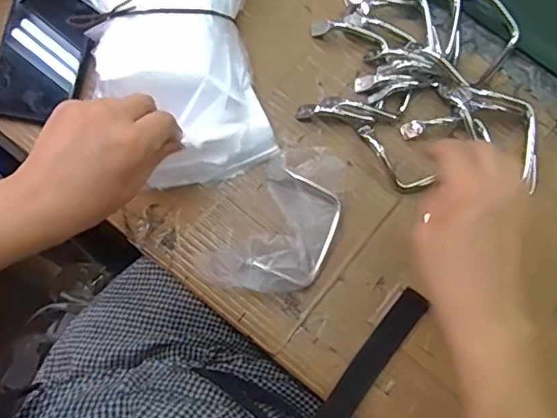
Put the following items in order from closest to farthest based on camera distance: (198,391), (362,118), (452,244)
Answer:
(452,244) < (198,391) < (362,118)

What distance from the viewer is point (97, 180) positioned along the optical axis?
352 millimetres

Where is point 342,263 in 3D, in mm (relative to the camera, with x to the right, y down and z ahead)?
(55, 47, 461)

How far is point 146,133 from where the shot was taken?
1.202 feet

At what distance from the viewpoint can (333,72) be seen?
49.3cm

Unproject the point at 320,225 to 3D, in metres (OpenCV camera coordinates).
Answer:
(0.036, 0.014, 0.460)

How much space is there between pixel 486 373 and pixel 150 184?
0.301m

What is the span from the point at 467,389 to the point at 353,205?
18.7 centimetres

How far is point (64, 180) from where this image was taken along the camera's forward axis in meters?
0.346

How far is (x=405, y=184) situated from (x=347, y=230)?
0.065 meters

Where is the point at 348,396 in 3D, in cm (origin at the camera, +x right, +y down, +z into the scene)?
(5.5, 14.6, 42.1)

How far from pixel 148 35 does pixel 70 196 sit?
16.1 cm

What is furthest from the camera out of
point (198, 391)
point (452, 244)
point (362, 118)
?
point (362, 118)

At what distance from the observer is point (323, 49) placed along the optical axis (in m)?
0.495

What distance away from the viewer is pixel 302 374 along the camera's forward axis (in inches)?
17.37

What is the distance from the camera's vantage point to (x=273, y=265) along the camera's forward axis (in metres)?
0.433

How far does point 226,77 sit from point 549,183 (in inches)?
11.53

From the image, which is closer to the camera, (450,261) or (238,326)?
(450,261)

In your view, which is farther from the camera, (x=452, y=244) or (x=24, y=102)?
(x=24, y=102)

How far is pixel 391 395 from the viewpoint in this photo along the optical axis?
1.433 ft

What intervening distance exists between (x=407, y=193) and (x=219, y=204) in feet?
0.535

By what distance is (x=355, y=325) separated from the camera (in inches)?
17.63

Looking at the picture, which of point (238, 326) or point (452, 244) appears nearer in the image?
point (452, 244)
